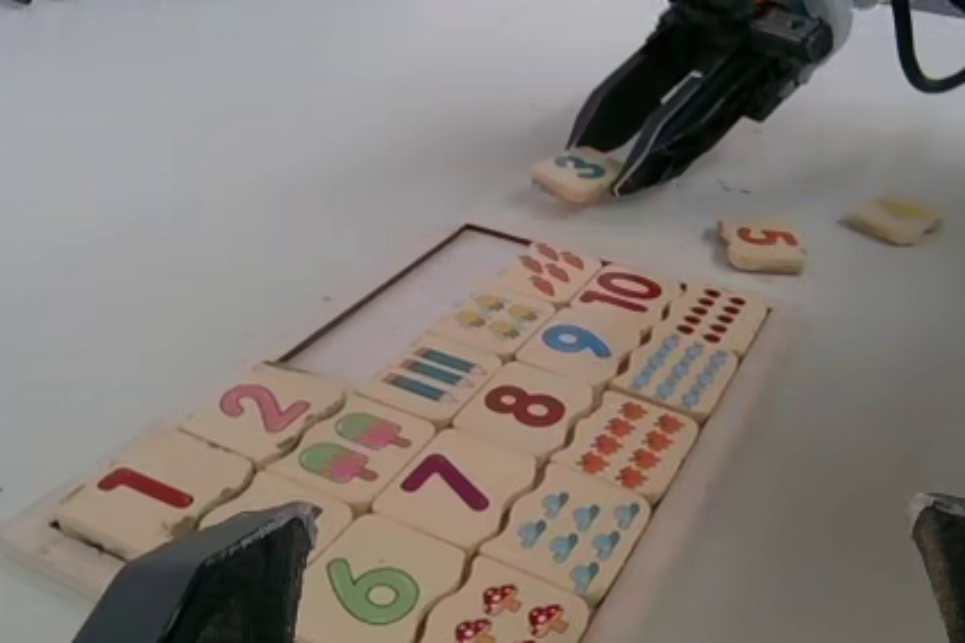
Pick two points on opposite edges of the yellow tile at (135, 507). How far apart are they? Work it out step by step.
Actual size ≈ 3.5 cm
Endpoints: (90, 542), (213, 448)
Size in pixels = √((213 - 90)² + (542 - 448)²) = 155 px
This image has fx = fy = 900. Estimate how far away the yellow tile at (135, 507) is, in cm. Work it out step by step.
Depth = focal length · actual size / size in pixels = 900 · 3.5 / 155 = 20.3 cm
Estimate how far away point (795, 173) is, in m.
0.40
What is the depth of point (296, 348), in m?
0.25
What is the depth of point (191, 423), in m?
0.22
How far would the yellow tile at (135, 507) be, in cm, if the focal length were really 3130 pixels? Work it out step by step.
Depth = focal length · actual size / size in pixels = 3130 · 3.5 / 155 = 70.7 cm
